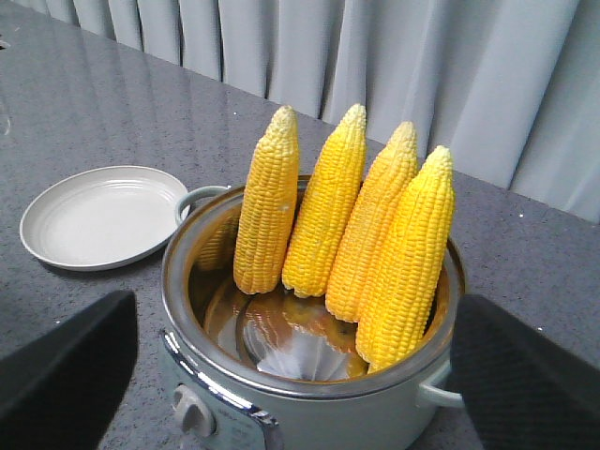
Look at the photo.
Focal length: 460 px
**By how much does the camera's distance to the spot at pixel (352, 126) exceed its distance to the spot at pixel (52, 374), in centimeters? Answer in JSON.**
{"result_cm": 33.6}

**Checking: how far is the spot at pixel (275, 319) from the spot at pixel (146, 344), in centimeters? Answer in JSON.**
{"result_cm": 13.3}

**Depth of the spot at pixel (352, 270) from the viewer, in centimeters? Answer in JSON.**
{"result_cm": 39.7}

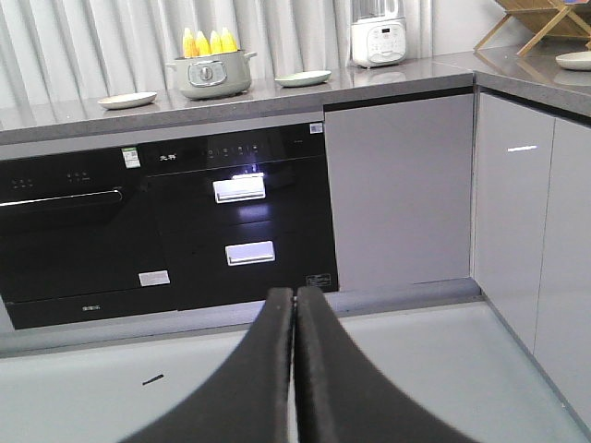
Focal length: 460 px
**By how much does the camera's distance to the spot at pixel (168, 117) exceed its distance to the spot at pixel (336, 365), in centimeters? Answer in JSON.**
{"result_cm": 131.7}

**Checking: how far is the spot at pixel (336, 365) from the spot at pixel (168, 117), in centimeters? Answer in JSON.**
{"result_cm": 140.7}

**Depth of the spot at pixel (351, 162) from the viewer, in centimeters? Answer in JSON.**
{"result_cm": 149.4}

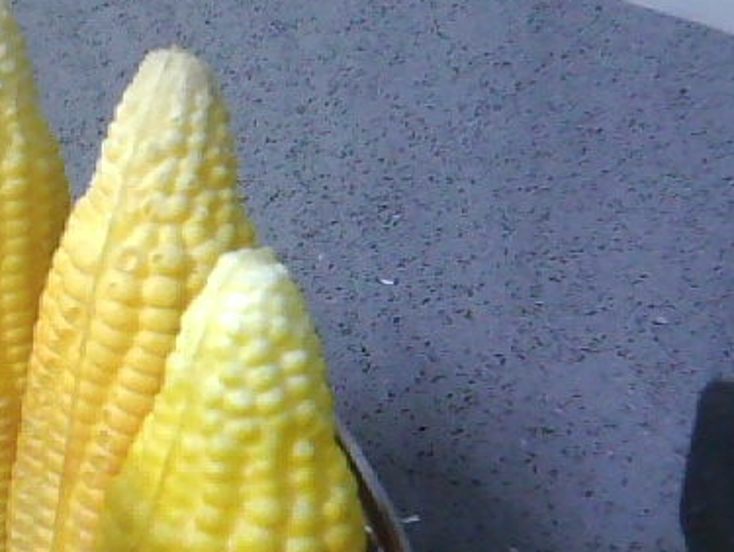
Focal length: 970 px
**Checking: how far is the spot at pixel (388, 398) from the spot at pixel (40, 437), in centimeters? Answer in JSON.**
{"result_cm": 19.0}

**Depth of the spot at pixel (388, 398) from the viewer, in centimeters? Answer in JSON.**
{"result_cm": 36.4}

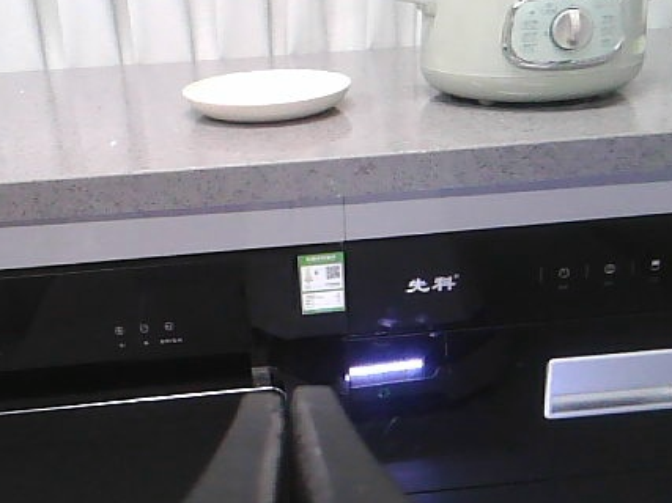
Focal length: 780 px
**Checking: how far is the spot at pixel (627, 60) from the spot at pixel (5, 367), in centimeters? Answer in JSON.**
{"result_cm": 70.8}

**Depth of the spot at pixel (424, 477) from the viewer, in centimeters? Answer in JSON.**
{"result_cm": 88.7}

